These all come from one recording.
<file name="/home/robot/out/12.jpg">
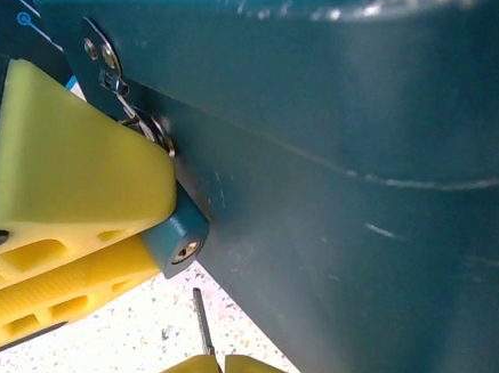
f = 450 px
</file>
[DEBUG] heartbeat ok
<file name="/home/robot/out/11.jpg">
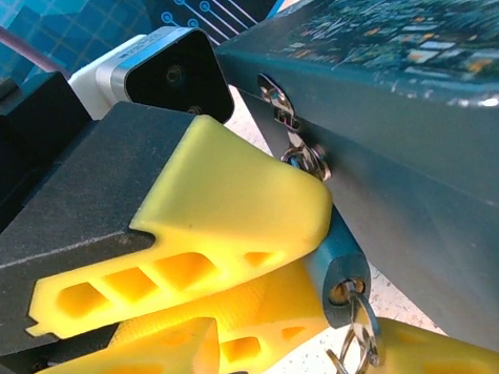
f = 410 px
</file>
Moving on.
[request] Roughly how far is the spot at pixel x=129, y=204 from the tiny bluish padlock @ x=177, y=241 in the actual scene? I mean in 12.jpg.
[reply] That's roughly 1.3 cm.
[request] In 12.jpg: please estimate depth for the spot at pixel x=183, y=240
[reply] Around 9.3 cm.
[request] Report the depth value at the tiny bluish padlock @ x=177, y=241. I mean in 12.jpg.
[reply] 9.2 cm, roughly.
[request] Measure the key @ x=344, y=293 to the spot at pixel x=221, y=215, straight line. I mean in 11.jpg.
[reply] Looks like 3.1 cm.
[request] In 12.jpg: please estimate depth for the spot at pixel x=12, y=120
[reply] 7.5 cm.
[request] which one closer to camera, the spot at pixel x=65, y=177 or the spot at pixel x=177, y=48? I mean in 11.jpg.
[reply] Should be the spot at pixel x=65, y=177.
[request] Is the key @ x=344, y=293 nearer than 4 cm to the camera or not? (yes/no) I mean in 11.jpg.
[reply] No
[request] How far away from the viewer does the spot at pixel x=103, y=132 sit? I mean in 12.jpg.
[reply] I'd say 8.6 cm.
